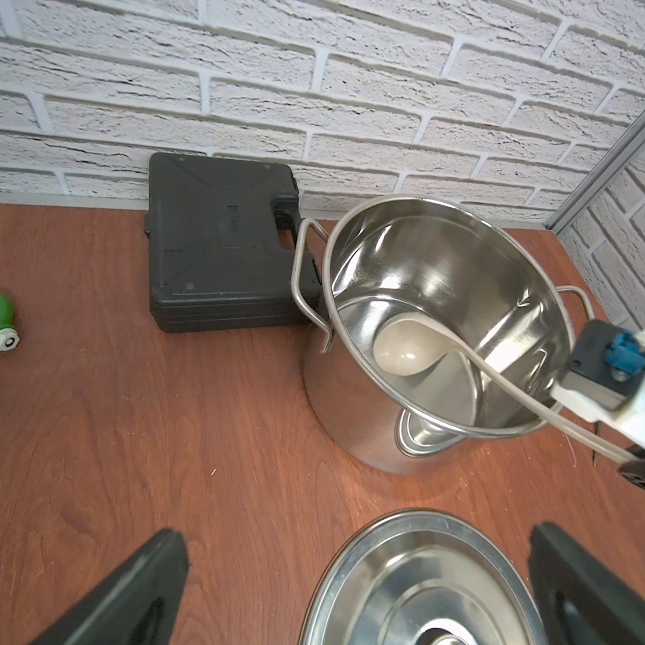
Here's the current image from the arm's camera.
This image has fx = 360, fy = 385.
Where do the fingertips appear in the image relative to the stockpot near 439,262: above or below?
In the image, the fingertips are below the stockpot near 439,262.
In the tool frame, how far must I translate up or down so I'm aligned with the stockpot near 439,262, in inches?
Move 1.8 in down.
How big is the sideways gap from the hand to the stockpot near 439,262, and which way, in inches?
Around 3.9 in to the right.
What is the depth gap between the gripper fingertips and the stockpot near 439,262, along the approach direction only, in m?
Around 0.383 m forward.
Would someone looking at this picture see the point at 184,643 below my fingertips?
Yes.
